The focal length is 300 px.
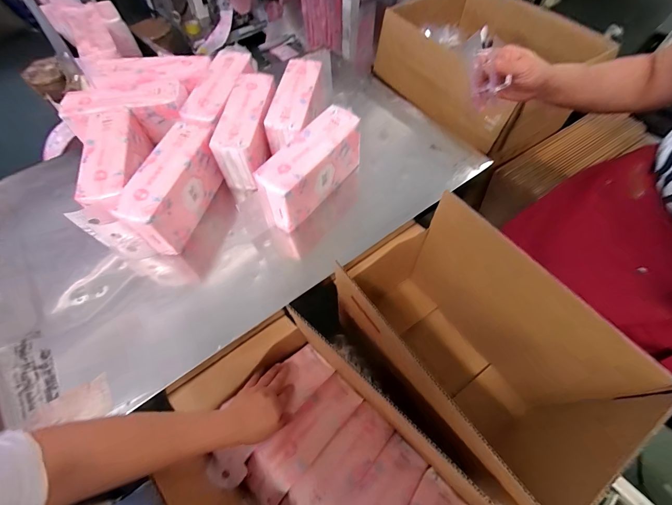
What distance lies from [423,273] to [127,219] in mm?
695

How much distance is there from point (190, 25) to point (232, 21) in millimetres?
301

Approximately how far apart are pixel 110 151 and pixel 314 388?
0.622 m

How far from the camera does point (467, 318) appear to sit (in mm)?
803

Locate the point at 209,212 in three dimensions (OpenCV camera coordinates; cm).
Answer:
(-30.7, -9.5, 73.8)

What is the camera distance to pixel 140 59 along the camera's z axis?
744mm

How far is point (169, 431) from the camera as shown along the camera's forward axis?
360mm

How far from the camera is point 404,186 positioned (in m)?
0.804

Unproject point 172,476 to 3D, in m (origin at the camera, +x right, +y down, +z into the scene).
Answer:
(-0.219, 0.299, 0.405)

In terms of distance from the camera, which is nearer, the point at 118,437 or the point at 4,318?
the point at 118,437

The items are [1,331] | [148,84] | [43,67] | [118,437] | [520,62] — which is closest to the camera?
[118,437]

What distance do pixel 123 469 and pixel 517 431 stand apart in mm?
724

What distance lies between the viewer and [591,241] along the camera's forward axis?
521 mm

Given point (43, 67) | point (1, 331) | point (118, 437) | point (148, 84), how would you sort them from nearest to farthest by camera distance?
point (118, 437), point (1, 331), point (148, 84), point (43, 67)

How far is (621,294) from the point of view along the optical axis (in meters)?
0.482

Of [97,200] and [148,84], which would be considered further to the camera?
[148,84]

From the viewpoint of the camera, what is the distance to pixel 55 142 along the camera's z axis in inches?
52.30

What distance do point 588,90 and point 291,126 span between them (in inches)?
20.35

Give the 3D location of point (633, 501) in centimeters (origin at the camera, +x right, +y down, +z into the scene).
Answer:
(63.8, 53.3, 65.0)

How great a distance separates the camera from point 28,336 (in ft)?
1.824

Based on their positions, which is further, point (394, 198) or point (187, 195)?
point (394, 198)

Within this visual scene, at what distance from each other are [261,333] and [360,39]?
1.531 meters

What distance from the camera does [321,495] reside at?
500 millimetres
